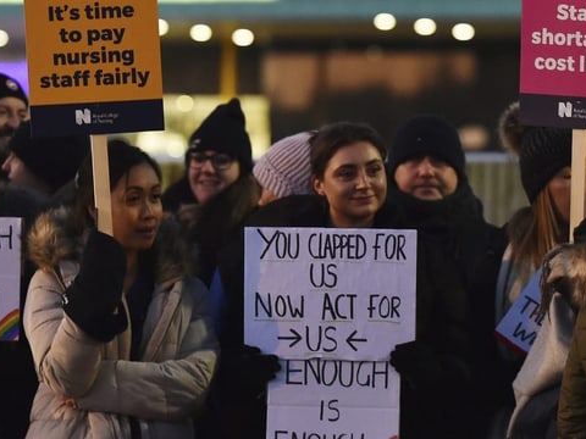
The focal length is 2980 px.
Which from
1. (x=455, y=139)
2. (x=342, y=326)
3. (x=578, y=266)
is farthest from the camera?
(x=455, y=139)

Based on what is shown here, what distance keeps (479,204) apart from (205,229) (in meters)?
1.24

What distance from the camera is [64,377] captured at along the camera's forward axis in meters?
10.1

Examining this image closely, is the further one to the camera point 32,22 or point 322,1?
point 322,1

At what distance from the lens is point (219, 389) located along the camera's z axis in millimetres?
11089

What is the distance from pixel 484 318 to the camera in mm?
11176

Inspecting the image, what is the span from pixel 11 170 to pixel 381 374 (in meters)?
4.18

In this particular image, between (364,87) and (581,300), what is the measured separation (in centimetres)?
2891

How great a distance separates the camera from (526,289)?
35.4ft

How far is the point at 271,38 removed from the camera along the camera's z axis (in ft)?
126

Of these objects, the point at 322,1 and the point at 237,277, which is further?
the point at 322,1

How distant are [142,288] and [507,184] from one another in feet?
33.8

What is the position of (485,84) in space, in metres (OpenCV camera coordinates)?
(2.43, -1.71, 37.62)

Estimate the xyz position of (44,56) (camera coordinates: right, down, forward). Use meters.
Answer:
(-0.87, -0.57, 10.46)

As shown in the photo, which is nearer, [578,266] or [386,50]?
[578,266]

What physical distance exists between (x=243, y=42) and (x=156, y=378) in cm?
2775

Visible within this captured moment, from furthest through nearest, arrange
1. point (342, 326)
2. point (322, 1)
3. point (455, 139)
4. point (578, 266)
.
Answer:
point (322, 1), point (455, 139), point (342, 326), point (578, 266)

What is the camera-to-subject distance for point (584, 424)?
912 centimetres

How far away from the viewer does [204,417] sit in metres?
11.3

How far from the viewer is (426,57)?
38056mm

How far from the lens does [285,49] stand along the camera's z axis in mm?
38374

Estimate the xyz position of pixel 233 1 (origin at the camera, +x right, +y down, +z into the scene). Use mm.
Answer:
(-710, -2613, 35677)

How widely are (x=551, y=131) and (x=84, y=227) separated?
186 cm
